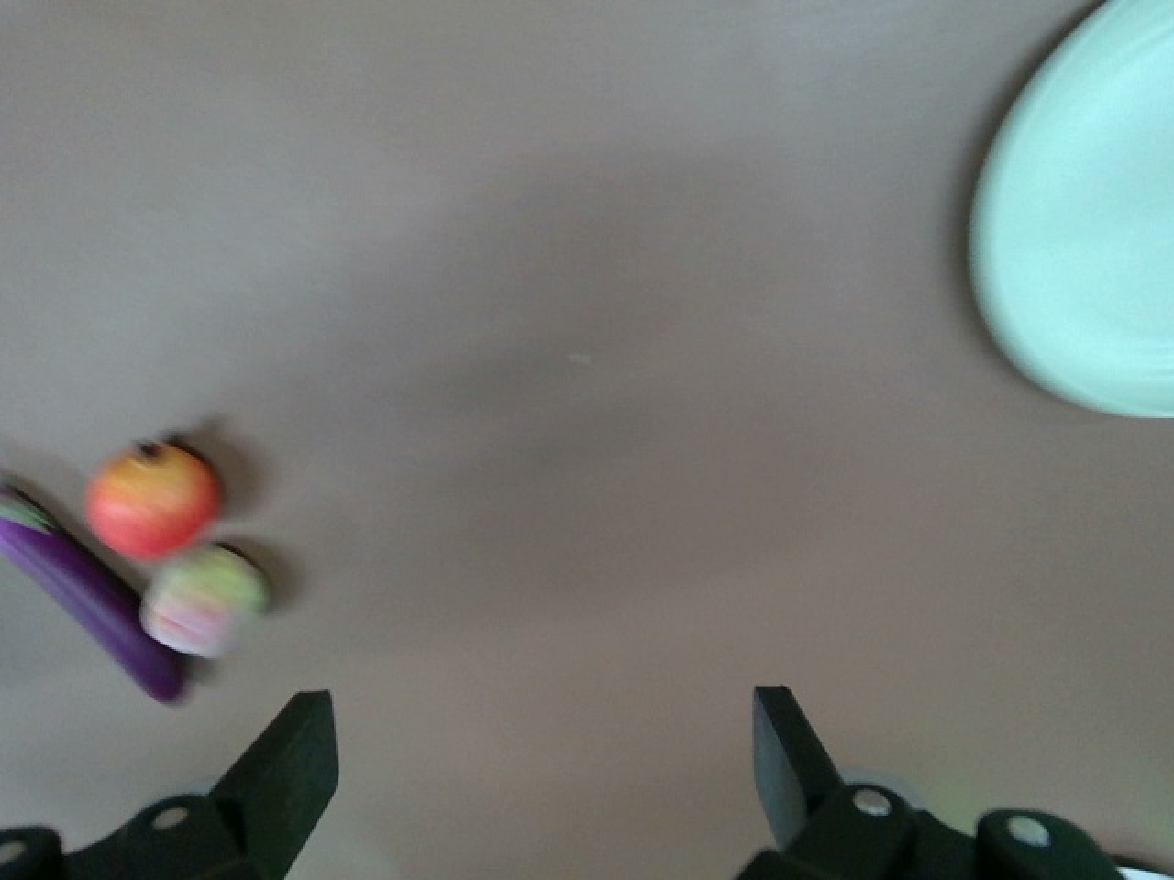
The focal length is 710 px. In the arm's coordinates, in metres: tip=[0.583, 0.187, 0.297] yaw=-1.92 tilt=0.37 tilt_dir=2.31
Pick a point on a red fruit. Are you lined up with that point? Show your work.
Red fruit: pixel (153, 495)
Going straight down, the gripper lands at: (653, 335)
Offset right in the image ≈ -0.323 m
Offset up in the image ≈ -0.104 m
Image right, in the arm's axes = (cos(yaw), sin(yaw)) = (cos(-1.92), sin(-1.92)) = (-0.342, -0.940)
Image up, in the arm's axes = (-sin(yaw), cos(yaw)) = (0.940, -0.342)
Move = offset right × image right + offset up × image up = -0.323 × (-0.342, -0.940) + (-0.104) × (0.940, -0.342) = (0.013, 0.339) m
Target = tip + move = (0.583, 0.187) + (0.013, 0.339) = (0.596, 0.526) m
Distance to move = √(0.013² + 0.339²) = 0.339 m
Lined up (within 0.02 m)? 0.339 ≥ 0.02, so no
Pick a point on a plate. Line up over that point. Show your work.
Plate: pixel (1074, 197)
Going straight down, the gripper lands at: (653, 335)
Offset right in the image ≈ 0.212 m
Offset up in the image ≈ 0.082 m
Image right, in the arm's axes = (cos(yaw), sin(yaw)) = (cos(-1.92), sin(-1.92)) = (-0.342, -0.940)
Image up, in the arm's axes = (-sin(yaw), cos(yaw)) = (0.940, -0.342)
Move = offset right × image right + offset up × image up = 0.212 × (-0.342, -0.940) + 0.082 × (0.940, -0.342) = (0.005, -0.227) m
Target = tip + move = (0.583, 0.187) + (0.005, -0.227) = (0.588, -0.040) m
Distance to move = √(0.005² + (-0.227)²) = 0.227 m
Lined up before the move (within 0.02 m)? 0.227 ≥ 0.02, so no
